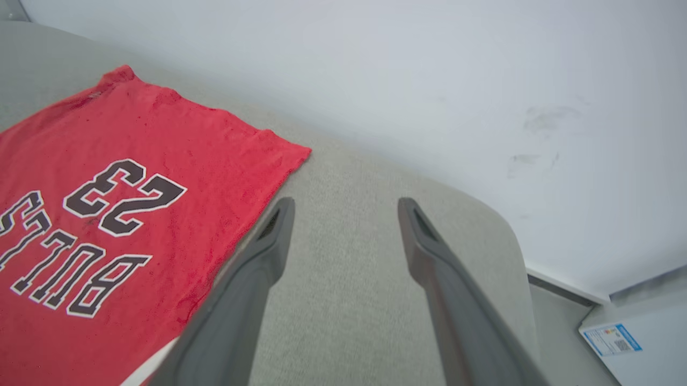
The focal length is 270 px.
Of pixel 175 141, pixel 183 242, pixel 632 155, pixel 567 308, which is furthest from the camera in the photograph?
pixel 567 308

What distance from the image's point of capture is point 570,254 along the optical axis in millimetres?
667

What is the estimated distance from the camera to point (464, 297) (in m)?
0.067

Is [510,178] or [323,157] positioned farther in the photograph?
[510,178]

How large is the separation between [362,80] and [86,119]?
44.9cm

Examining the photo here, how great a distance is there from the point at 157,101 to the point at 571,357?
1.148 meters

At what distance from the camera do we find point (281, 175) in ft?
1.173

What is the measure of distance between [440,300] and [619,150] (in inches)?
24.92

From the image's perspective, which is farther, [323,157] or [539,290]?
[539,290]

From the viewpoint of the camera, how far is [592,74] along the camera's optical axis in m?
0.404

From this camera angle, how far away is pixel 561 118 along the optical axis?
1.518 ft

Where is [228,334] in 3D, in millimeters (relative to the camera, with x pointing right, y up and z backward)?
(-26, -34, -60)

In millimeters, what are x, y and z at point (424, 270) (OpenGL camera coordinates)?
(26, -25, -83)

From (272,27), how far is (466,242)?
1.723ft

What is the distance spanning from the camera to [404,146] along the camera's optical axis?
60.3 centimetres

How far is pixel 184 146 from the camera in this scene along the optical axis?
350 millimetres

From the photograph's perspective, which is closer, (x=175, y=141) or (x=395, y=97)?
(x=175, y=141)

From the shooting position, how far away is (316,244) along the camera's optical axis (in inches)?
12.11

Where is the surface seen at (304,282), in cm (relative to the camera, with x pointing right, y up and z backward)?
(-4.0, -9.7, -27.7)

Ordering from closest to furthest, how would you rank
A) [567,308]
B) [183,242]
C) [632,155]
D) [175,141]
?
[183,242], [175,141], [632,155], [567,308]

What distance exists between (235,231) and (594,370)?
3.367ft

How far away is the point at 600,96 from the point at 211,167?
2.028 ft

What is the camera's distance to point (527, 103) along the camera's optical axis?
46.4cm
